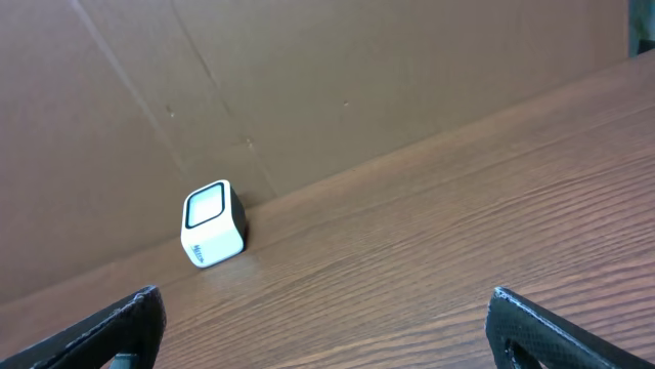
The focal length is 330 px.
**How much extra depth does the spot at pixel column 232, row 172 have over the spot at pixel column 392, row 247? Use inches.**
10.0 in

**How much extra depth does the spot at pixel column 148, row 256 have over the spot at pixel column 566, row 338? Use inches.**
23.9 in

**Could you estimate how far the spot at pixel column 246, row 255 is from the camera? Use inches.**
20.4 in

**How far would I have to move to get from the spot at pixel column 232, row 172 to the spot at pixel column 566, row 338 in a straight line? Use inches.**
24.8 in

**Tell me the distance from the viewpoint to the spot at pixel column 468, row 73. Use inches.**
22.4 in

